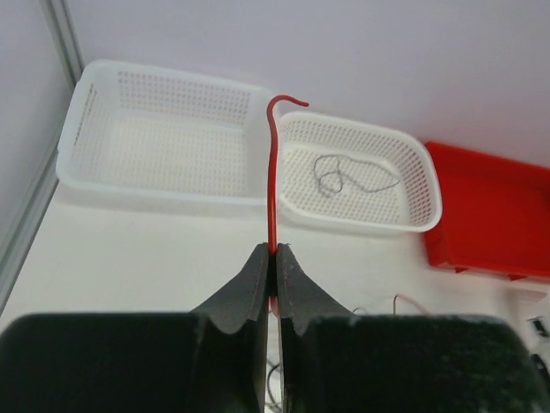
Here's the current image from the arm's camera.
deeper of the spot at x=492, y=195 and the spot at x=221, y=273: The spot at x=492, y=195
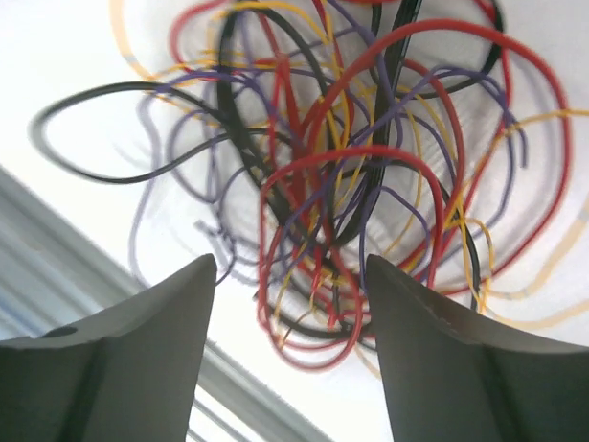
deeper of the spot at x=383, y=276 and the spot at x=225, y=268: The spot at x=225, y=268
